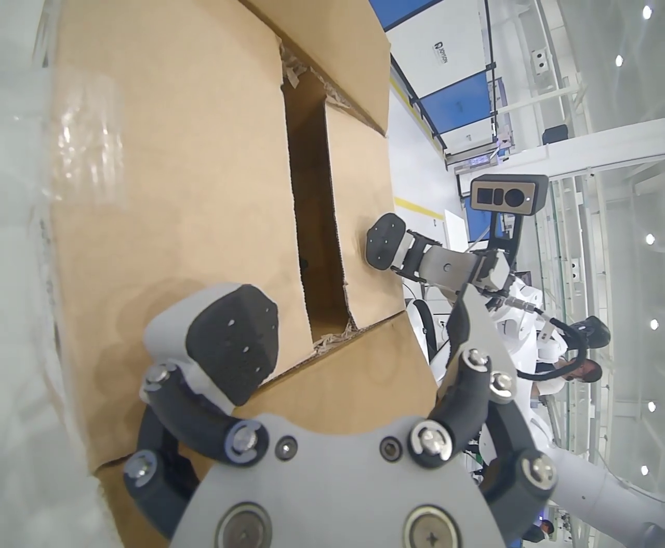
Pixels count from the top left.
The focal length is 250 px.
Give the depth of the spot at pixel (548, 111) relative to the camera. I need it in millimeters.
4573 millimetres
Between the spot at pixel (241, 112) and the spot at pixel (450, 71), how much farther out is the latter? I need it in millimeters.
2875 millimetres
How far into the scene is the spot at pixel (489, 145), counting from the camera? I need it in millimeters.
4835 millimetres
